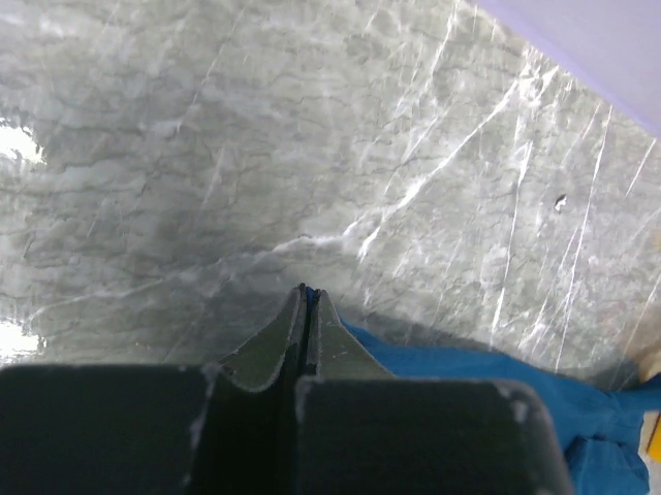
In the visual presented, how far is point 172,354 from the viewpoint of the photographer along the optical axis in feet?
0.630

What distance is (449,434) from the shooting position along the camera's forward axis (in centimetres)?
3.0

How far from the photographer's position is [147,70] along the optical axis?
16.1 cm

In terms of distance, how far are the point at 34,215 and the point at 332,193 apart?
13.2 centimetres

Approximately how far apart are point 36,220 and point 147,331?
6.4 cm

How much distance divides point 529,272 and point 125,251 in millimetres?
293

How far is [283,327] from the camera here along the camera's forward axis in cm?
10.4

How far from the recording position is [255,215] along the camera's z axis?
0.197 m

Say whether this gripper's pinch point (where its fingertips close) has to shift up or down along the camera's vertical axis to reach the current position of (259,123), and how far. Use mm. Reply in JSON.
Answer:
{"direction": "up", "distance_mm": 77}

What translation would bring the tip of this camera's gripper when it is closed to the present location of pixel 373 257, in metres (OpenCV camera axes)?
(0.032, -0.013, 0.091)

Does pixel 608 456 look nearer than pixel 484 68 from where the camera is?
No

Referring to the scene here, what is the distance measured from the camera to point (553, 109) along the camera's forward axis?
0.295 m

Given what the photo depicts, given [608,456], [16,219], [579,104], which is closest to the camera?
[16,219]

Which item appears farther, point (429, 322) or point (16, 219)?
point (429, 322)

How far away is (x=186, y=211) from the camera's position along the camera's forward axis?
18.1cm

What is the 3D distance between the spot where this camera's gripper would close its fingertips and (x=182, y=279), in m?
0.072

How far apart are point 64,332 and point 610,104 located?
1.347 ft

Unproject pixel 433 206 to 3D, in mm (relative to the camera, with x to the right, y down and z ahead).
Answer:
(66, -27, 256)

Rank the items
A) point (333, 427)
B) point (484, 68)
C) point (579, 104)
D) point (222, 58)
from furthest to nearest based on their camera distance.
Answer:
point (579, 104)
point (484, 68)
point (222, 58)
point (333, 427)

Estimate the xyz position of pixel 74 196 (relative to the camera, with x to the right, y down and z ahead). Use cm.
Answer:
(-10.0, -2.1, 15.8)

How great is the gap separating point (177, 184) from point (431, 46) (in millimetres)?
160

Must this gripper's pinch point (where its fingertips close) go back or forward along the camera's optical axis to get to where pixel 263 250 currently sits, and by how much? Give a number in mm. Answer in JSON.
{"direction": "forward", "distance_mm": 54}

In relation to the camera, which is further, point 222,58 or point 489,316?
point 489,316

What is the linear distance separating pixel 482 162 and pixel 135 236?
21.6cm

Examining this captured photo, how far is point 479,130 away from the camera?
0.262 m

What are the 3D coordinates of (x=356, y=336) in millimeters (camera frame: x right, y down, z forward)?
(17, 52, 245)

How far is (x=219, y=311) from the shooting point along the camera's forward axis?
19.9cm
